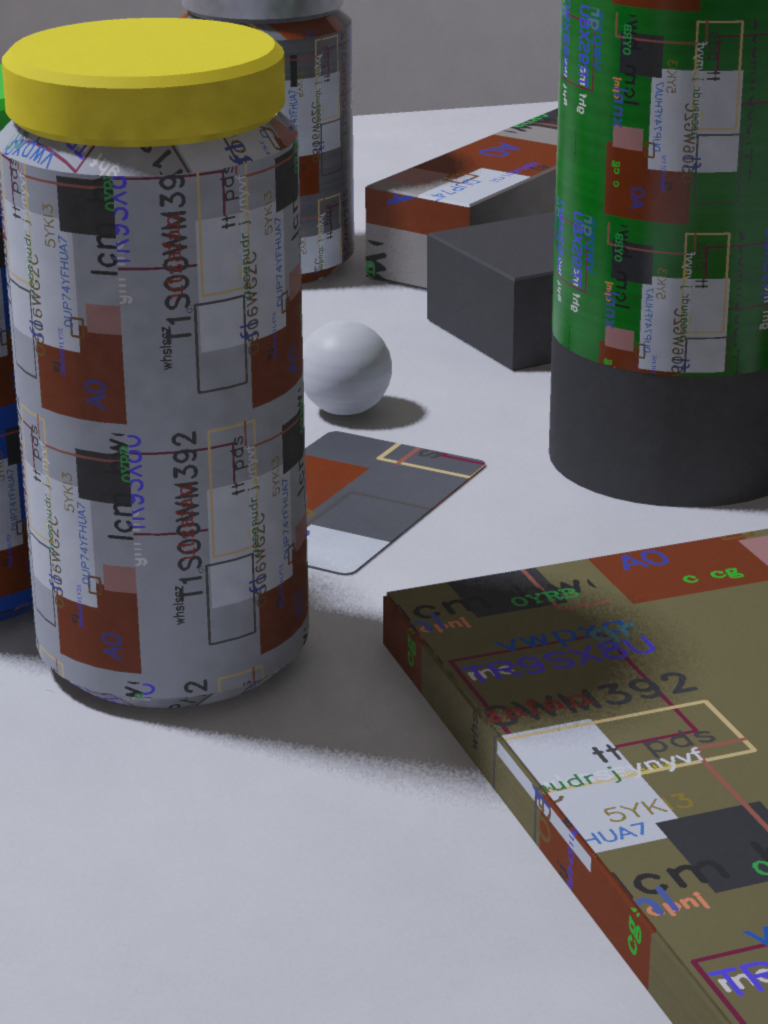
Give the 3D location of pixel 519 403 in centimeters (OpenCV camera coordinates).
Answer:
(4.3, -3.5, 69.7)

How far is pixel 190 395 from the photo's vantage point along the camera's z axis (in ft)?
1.583

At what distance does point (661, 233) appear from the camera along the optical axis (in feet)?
1.940

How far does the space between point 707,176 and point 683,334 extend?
45 mm

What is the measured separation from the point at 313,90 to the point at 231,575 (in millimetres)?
314

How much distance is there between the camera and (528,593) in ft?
1.780

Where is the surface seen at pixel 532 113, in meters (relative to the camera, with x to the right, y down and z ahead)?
(0.070, -0.188, 1.030)

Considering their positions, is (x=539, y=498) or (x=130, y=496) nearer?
(x=130, y=496)

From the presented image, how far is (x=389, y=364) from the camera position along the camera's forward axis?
0.680 meters

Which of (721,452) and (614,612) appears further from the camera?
(721,452)

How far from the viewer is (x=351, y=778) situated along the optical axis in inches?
19.34

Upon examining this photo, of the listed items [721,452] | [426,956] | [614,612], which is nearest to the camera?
[426,956]

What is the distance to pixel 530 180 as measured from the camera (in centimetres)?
80.3

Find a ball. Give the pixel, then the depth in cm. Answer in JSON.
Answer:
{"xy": [346, 367], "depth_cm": 67.0}

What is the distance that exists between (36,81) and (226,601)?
0.126m

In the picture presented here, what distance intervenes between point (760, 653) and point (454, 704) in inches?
2.90

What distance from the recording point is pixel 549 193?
81.6 cm

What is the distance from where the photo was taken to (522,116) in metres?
1.025
